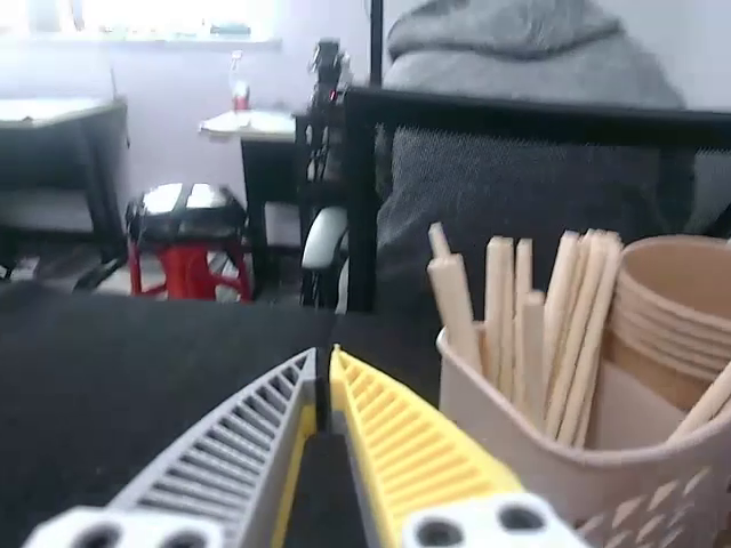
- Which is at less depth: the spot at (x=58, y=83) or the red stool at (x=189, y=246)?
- The red stool at (x=189, y=246).
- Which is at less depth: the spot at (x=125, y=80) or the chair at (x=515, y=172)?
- The chair at (x=515, y=172).
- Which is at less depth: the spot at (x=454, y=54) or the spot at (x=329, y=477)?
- The spot at (x=329, y=477).
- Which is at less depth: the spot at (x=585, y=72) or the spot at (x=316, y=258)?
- The spot at (x=585, y=72).
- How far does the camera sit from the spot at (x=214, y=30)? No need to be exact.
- About 2.11 m.
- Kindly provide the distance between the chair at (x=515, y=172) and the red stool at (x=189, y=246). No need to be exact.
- About 1.18 m.
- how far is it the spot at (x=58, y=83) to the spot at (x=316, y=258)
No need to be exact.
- About 1.92 m.
